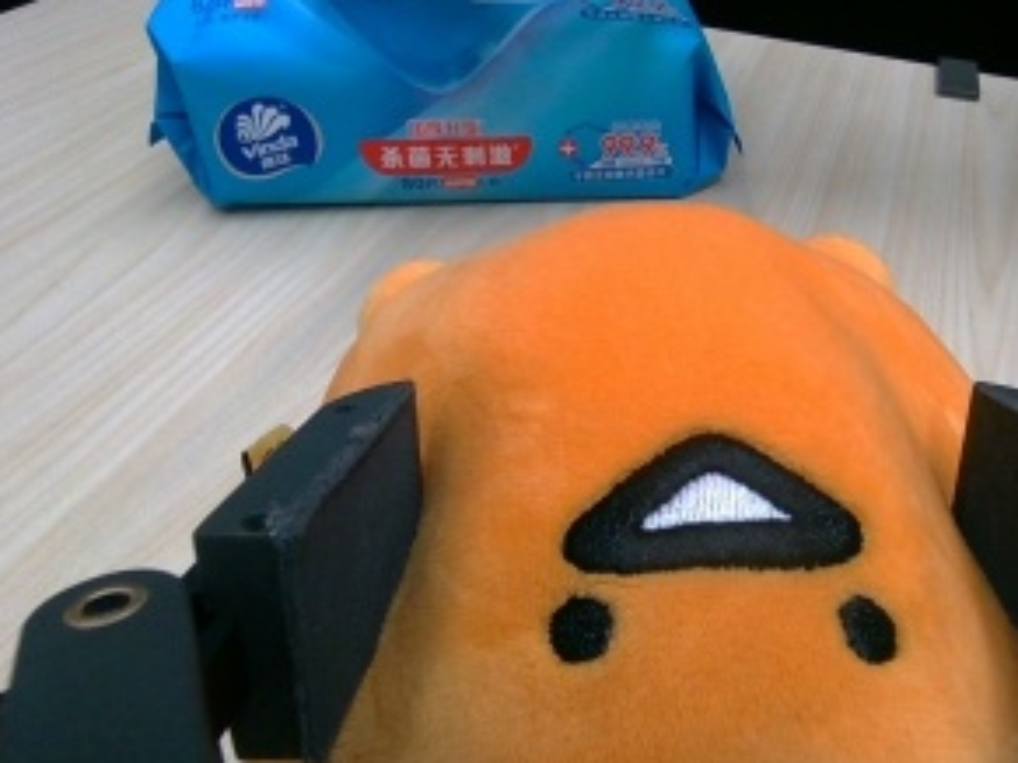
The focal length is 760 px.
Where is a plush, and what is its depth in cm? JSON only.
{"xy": [697, 617], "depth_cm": 7.4}
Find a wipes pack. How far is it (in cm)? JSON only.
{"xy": [372, 78], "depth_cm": 25.7}
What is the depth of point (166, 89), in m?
0.259
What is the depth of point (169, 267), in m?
0.264
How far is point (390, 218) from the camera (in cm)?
28.9
